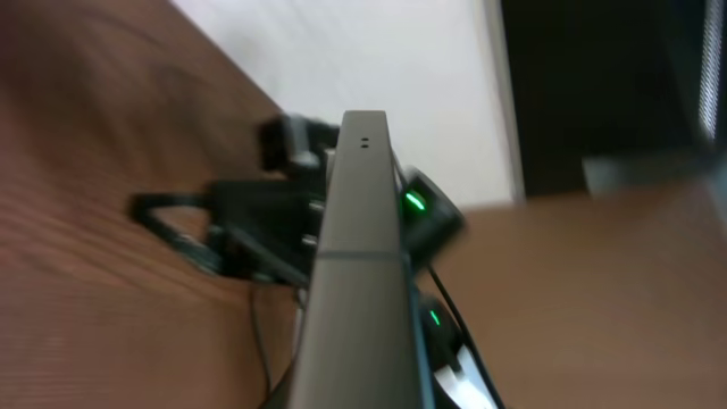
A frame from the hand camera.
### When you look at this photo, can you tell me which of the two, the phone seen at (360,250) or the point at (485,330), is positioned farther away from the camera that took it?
The point at (485,330), it's more distant.

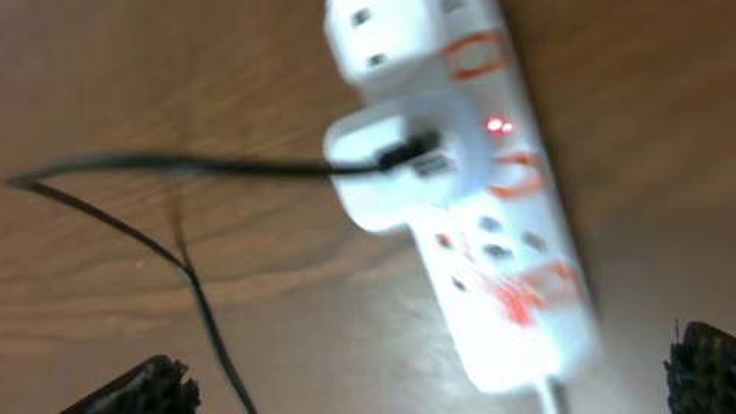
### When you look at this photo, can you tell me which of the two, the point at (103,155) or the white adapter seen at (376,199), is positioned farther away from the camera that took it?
The point at (103,155), it's more distant.

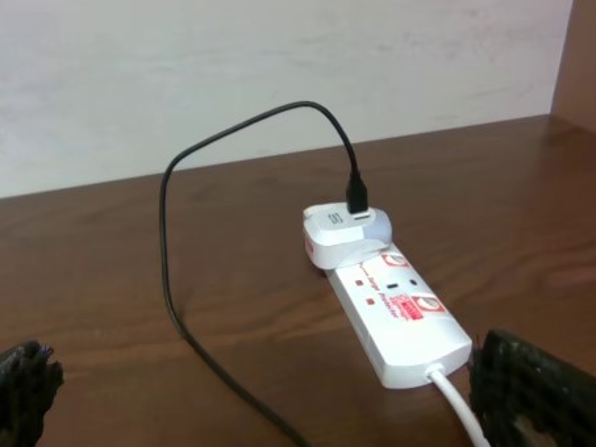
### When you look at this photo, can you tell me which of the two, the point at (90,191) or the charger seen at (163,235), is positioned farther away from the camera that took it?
The point at (90,191), it's more distant.

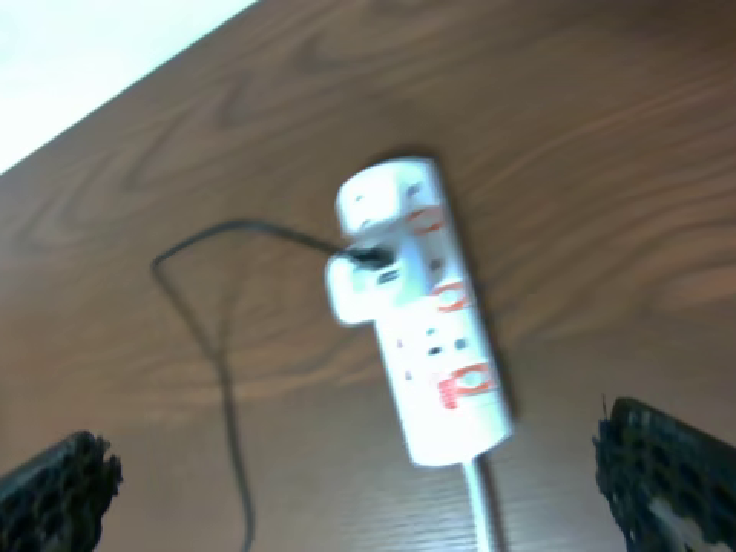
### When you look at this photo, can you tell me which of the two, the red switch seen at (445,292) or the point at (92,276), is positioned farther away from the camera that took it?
The point at (92,276), it's more distant.

